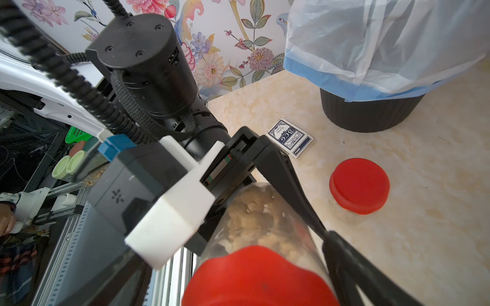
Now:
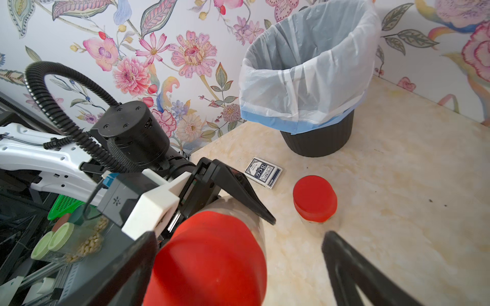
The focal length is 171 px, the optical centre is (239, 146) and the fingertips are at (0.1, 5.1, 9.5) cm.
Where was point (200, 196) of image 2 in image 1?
[233, 178]
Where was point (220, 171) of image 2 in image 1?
[270, 154]
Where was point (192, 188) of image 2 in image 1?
[224, 166]
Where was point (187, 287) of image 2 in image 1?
out of view
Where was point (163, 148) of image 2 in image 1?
[190, 97]
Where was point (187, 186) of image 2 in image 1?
[216, 162]
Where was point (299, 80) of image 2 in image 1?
[393, 21]
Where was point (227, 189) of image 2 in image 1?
[270, 178]
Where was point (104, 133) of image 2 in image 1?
[106, 60]
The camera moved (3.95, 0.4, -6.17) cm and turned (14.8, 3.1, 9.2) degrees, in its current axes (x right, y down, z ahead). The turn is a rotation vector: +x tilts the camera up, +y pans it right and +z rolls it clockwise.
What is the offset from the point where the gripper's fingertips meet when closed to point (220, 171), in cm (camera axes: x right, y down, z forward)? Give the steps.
In image 1: (270, 154)
Lens distortion: small
Without the rotation = (270, 154) rotated by (-14.8, -3.1, -9.2) degrees = (266, 195)
Parallax in x = 266 - 220 = 46 px
Pixels from centre = 266 - 239 = 27 px
Depth = (focal length × move right - pixels from centre × move ahead) / parallax = (171 × 3.95 - 27 × (-6.17)) / 46 = (675.45 - (-166.59)) / 46 = 842.04 / 46 = 18.3 cm
Right of the camera ≈ -2.0 cm
Down from the camera ≈ 2.4 cm
Offset = (right, down, depth) - fingertips = (-2.0, 2.4, 18.3) - (0.1, 5.1, 9.5) = (-2.1, -2.7, 8.8) cm
Would closing now pinch that exact spot? no
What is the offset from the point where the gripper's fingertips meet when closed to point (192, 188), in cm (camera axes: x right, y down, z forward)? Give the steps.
In image 1: (224, 166)
Lens distortion: small
Without the rotation = (224, 166) rotated by (-14.8, -3.1, -9.2) degrees = (221, 217)
Parallax in x = 221 - 192 = 29 px
Pixels from centre = 221 - 239 = -18 px
Depth = (focal length × move right - pixels from centre × move ahead) / parallax = (171 × 3.95 - (-18) × (-6.17)) / 29 = (675.45 - 111.06) / 29 = 564.39 / 29 = 19.5 cm
Right of the camera ≈ -5.3 cm
Down from the camera ≈ 4.4 cm
Offset = (right, down, depth) - fingertips = (-5.3, 4.4, 19.5) - (0.1, 5.1, 9.5) = (-5.4, -0.7, 10.0) cm
Would closing now pinch that exact spot? no
